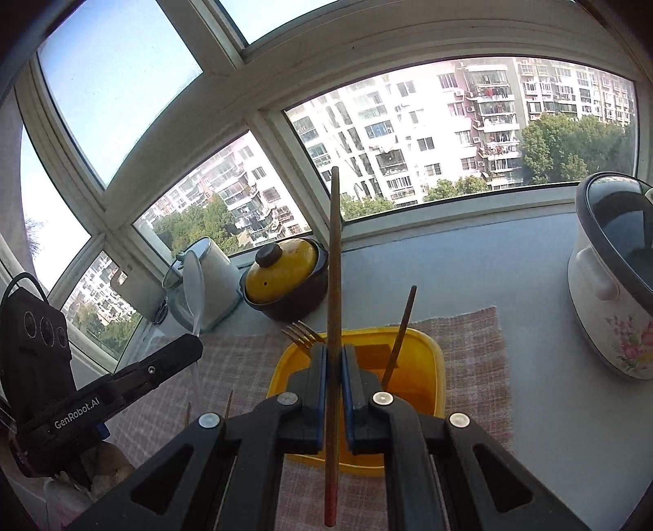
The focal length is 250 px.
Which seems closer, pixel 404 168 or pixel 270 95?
pixel 270 95

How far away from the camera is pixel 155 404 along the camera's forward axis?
46.0 cm

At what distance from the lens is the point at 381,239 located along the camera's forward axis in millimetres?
502

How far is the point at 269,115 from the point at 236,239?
38.5 cm

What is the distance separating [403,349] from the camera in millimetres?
207

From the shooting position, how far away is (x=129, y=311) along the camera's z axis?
716 millimetres

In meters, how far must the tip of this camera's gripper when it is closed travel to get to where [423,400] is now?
0.203

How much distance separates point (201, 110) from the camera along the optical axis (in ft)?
1.076

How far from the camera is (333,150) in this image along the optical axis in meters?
0.428

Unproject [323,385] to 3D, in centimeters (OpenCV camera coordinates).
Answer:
(-0.2, 3.8, 9.0)

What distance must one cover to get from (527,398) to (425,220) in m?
0.370

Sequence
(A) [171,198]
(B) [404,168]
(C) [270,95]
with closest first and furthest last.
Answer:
(C) [270,95] < (B) [404,168] < (A) [171,198]

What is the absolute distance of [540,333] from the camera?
239 mm

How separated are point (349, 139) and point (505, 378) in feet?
1.474

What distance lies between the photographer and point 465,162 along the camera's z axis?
15.24 inches

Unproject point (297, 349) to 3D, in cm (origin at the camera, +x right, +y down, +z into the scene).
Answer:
(-3.0, 6.1, 22.9)

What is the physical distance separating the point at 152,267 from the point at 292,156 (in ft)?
2.315

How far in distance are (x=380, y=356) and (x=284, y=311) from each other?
0.229m

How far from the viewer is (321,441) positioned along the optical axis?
0.068m

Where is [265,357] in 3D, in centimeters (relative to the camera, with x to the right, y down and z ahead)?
(-11.2, 12.9, 42.3)

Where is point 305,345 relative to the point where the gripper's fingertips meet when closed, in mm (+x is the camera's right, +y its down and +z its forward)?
(-22, 20, 95)

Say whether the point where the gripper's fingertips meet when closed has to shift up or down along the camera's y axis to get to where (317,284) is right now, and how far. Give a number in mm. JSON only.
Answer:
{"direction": "up", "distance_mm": 35}

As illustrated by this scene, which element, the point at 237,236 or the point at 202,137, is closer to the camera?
the point at 202,137

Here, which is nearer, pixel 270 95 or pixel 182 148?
pixel 270 95

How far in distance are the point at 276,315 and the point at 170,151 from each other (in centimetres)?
41.8

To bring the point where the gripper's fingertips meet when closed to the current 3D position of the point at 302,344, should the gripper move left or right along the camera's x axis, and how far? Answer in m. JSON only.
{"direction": "left", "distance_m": 0.026}

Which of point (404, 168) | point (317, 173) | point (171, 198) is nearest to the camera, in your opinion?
point (404, 168)
